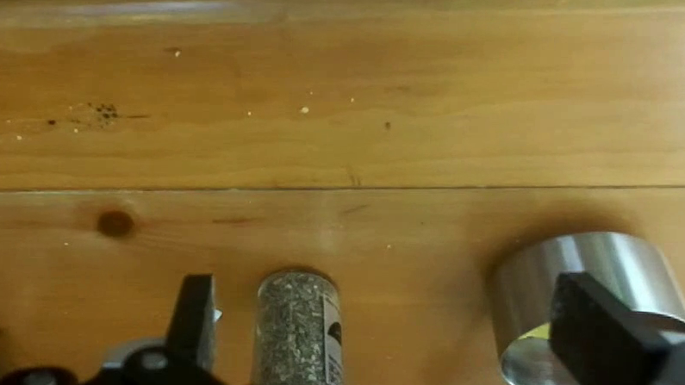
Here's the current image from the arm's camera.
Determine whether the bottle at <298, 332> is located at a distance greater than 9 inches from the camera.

yes

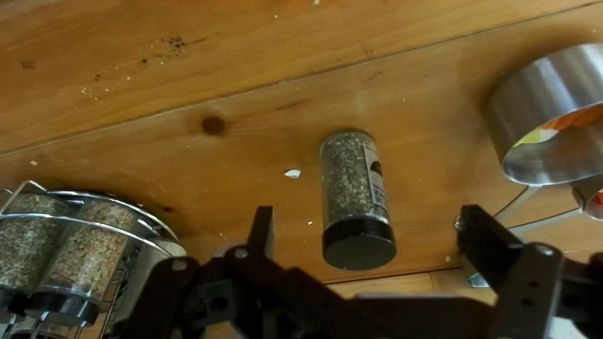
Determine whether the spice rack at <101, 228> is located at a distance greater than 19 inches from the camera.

no

